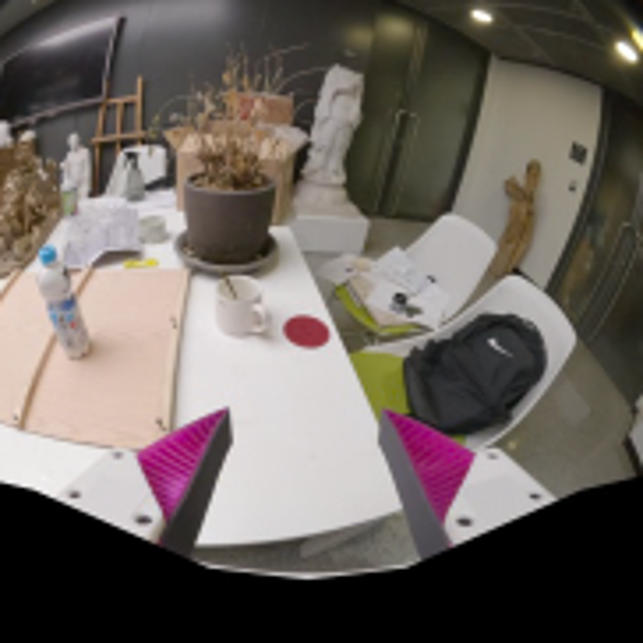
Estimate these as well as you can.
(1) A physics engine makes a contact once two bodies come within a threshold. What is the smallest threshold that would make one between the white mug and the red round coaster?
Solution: ~4 cm
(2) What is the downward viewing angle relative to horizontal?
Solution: ~39°
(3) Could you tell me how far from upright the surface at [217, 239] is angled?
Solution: ~7°
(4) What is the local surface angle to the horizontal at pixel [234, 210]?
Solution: ~87°
